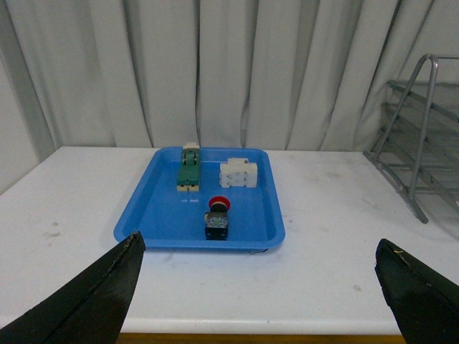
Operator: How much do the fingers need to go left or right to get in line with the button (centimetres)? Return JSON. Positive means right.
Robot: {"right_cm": -2.8}
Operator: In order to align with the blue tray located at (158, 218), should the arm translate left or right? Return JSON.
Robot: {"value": "left"}
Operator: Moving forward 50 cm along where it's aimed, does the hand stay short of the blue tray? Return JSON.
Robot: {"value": false}
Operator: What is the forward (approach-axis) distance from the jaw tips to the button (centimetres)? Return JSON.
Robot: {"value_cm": 28.3}
